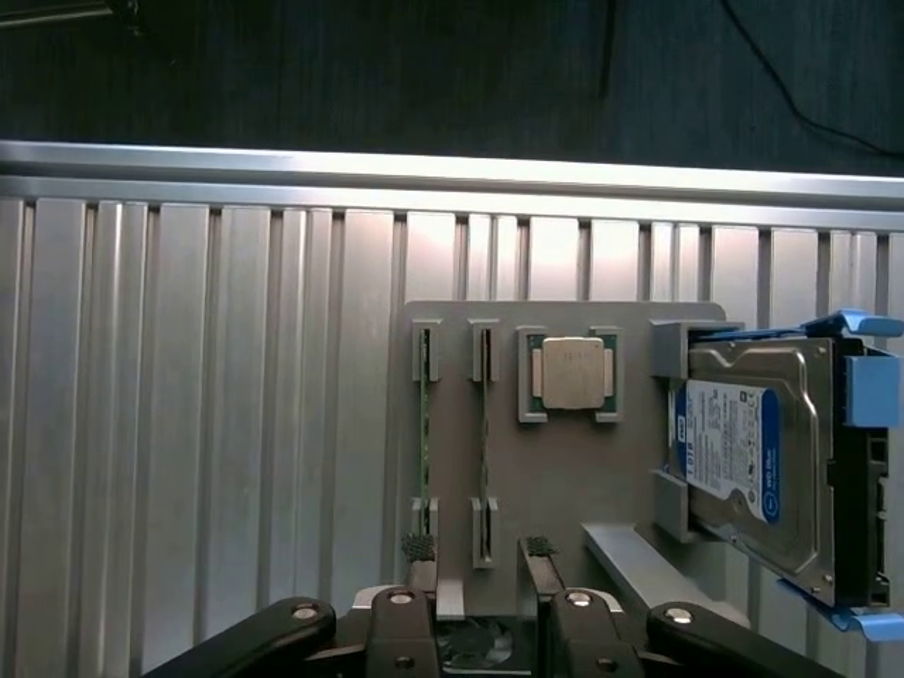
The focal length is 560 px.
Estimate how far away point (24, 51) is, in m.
1.18
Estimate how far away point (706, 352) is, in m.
0.30
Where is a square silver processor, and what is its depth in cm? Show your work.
Pixel: (572, 367)
Endpoints: (574, 338), (574, 408)
Size in the image = 408 - 338 = 70 px
Actual size ≈ 4.3 cm
Distance = focal length * actual size / size in the image = 560 * 4.3 / 70 = 34.4 cm
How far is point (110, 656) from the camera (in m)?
0.35
